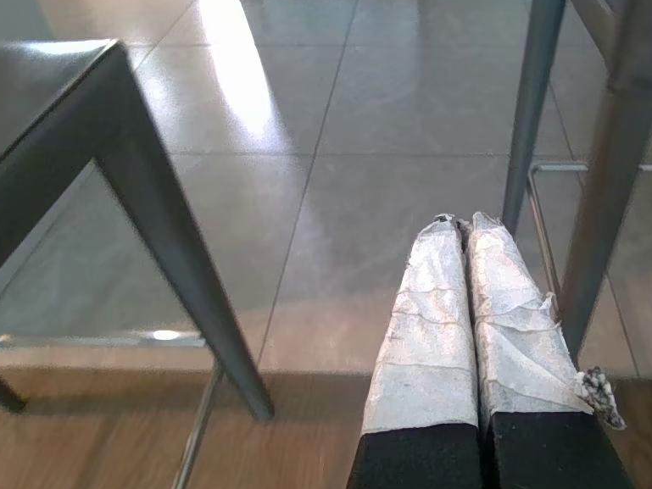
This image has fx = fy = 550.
Q: How far away from the viewer does the point at (298, 131) sit in cm?
A: 144.2 cm
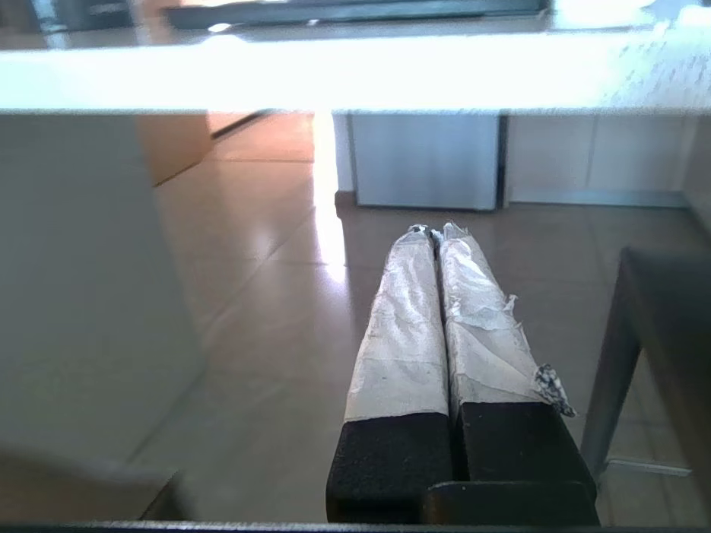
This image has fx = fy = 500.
Q: How far away from the viewer does the point at (333, 248) sit in cm?
A: 196.5 cm
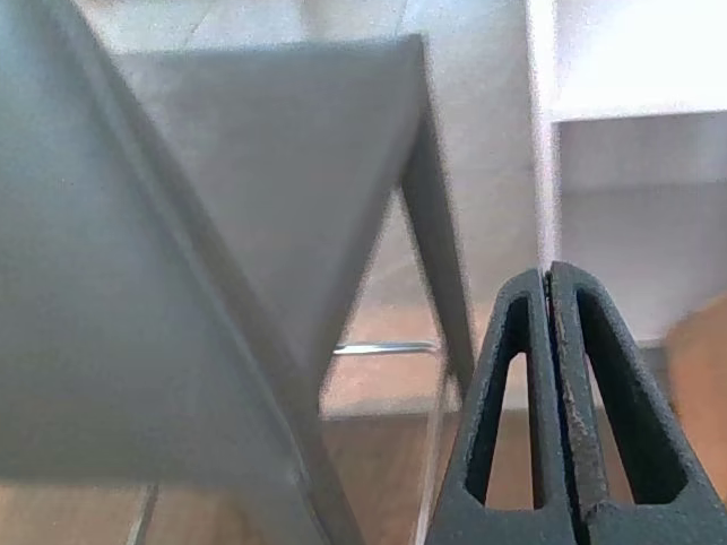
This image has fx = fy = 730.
Q: How far away from the viewer does the point at (93, 119) sit in cm?
A: 22.5 cm
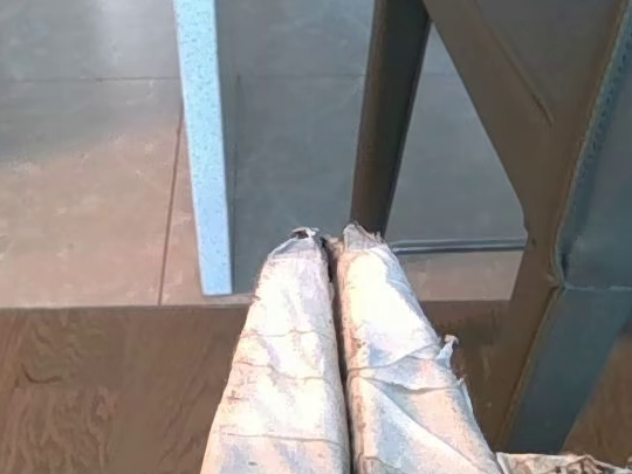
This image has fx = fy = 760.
Q: How far away from the viewer does the point at (88, 270) sit in cm?
A: 108.4 cm
